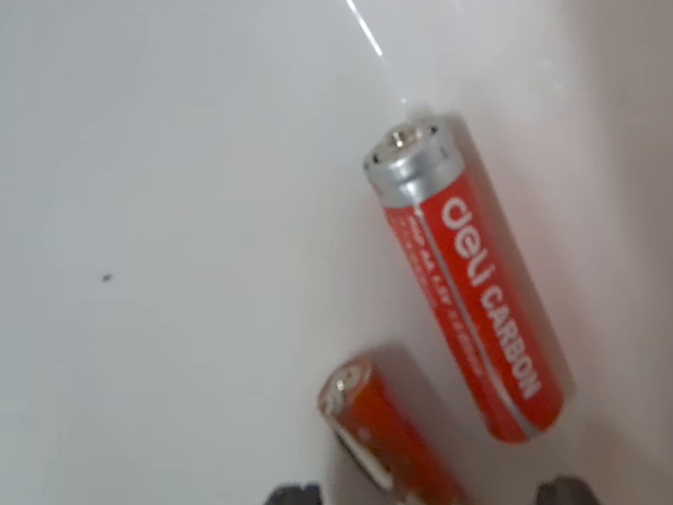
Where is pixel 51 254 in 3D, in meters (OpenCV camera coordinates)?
(-0.039, -0.001, 0.100)

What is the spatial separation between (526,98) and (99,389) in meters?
0.077

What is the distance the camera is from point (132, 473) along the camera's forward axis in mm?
111

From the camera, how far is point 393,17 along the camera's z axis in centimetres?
9.8

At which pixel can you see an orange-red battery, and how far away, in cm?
[391,446], 10.9 cm

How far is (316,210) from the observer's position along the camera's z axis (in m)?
0.104

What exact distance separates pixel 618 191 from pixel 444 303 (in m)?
0.040

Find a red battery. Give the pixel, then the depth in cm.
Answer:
(469,290), 9.9 cm

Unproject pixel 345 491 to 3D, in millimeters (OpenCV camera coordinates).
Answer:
(3, 36, 118)

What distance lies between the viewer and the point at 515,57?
0.103 m

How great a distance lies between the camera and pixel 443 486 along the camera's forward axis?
11.3 centimetres

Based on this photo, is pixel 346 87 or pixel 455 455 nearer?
pixel 346 87

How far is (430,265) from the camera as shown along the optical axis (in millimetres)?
98

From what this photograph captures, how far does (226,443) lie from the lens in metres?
0.112

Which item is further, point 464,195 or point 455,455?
point 455,455

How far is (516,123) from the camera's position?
10.7 cm

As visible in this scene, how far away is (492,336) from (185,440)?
49 mm

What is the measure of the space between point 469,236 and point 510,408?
26 mm
